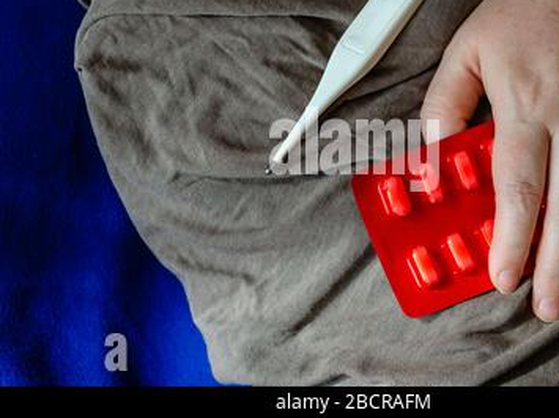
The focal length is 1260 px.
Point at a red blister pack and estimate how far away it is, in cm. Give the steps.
Position in the image: (433, 220)
Edges: (424, 315), (444, 139)
Size in pixels = sqrt((444 - 424)**2 + (315 - 139)**2) = 177 px
True size ~ 7.7 cm
Depth = focal length * true size / size in pixels = 1260 * 7.7 / 177 = 54.8 cm
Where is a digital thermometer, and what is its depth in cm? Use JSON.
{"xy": [370, 35], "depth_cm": 55.7}
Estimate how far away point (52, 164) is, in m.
0.629
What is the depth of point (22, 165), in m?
0.625
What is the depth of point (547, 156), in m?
0.543
